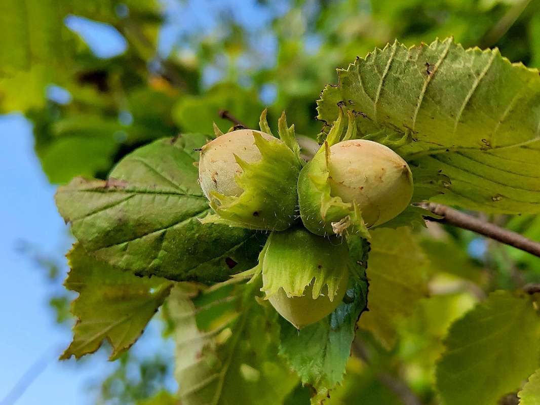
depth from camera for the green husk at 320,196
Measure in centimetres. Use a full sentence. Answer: The estimated depth of the green husk at 320,196 from the camera is 14.7 centimetres.
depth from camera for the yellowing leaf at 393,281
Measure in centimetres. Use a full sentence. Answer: The estimated depth of the yellowing leaf at 393,281 from the camera is 22.3 centimetres.
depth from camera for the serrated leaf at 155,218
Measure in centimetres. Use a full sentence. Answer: The estimated depth of the serrated leaf at 155,218 from the camera is 17.2 centimetres.
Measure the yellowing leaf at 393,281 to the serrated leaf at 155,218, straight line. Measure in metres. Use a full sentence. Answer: The vector from the yellowing leaf at 393,281 to the serrated leaf at 155,218 has a length of 0.083 metres.
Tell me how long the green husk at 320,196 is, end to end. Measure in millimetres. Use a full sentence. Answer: The real-world length of the green husk at 320,196 comes to approximately 24 millimetres.
